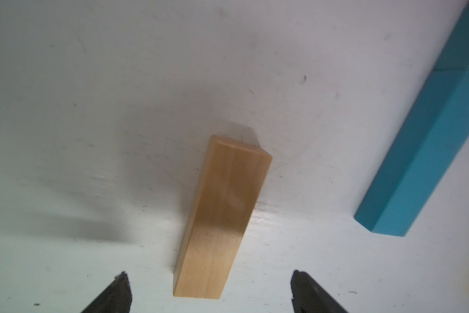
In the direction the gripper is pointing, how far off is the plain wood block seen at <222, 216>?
1.8 centimetres along the approach axis.

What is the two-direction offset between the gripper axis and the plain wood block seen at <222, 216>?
Move the gripper 0.4 centimetres right and 2.3 centimetres up.

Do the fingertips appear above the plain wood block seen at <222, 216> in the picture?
No.

